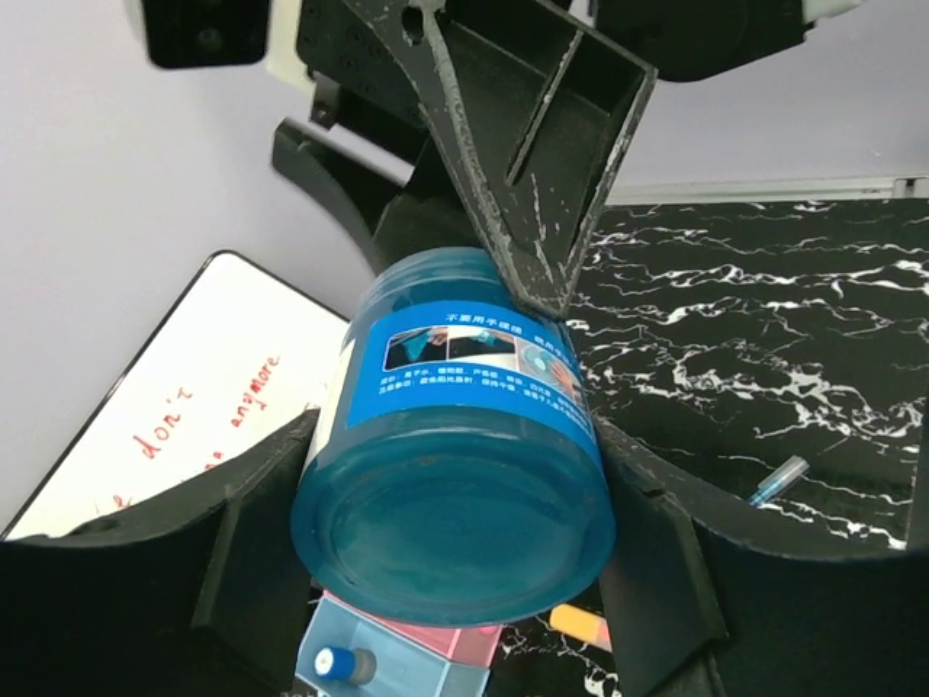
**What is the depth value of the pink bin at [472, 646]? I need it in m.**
0.505 m

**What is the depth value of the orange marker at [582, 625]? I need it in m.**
0.498 m

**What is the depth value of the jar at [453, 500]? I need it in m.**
0.102 m

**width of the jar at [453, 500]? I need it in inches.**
2.2 in

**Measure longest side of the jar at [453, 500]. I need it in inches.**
3.5 in

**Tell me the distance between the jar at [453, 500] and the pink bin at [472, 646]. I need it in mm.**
467 mm

